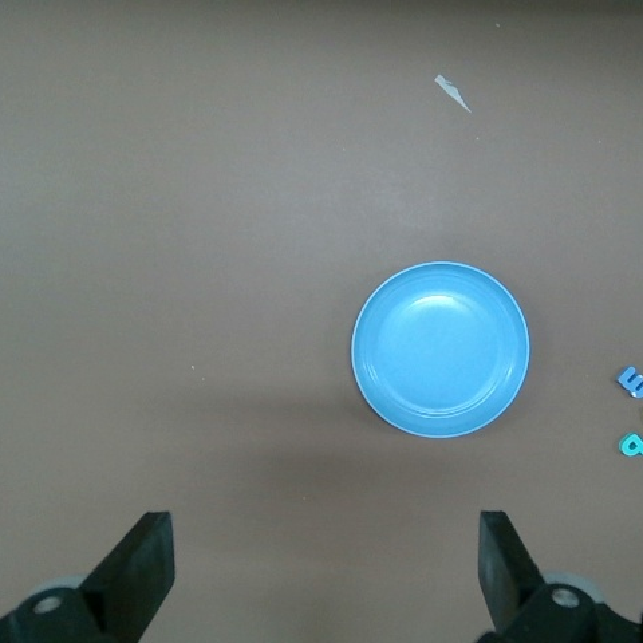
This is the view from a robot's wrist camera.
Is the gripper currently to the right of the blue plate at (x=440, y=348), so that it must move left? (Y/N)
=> N
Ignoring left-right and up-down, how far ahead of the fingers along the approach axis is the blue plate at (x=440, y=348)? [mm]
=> 429 millimetres
